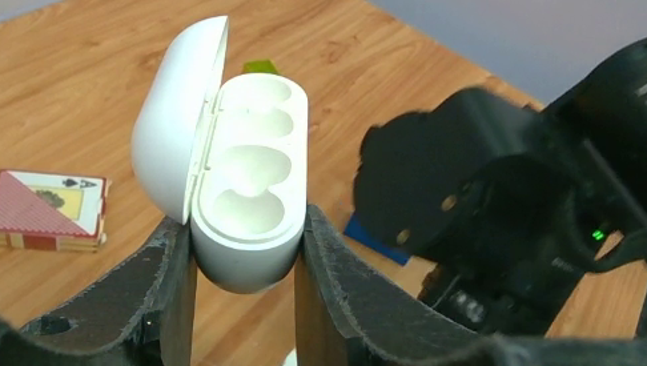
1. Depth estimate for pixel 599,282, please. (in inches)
From the viewpoint of this photo, pixel 599,282 is 24.0 in away.
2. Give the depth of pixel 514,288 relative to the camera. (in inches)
The estimated depth of pixel 514,288 from the camera is 10.2 in.
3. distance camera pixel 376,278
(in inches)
Pixel 376,278 appears at a camera distance of 4.0 in.
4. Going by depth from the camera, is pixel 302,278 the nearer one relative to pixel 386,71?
yes
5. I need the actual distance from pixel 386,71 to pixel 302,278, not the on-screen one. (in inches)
The segment joining pixel 386,71 and pixel 302,278 has a length of 26.0 in.
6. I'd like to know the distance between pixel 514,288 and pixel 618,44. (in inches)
The real-world distance between pixel 514,288 and pixel 618,44 is approximately 24.9 in.
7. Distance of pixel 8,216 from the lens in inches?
Seen from the camera, pixel 8,216 lies at a depth of 17.0 in.
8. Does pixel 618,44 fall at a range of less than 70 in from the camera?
yes
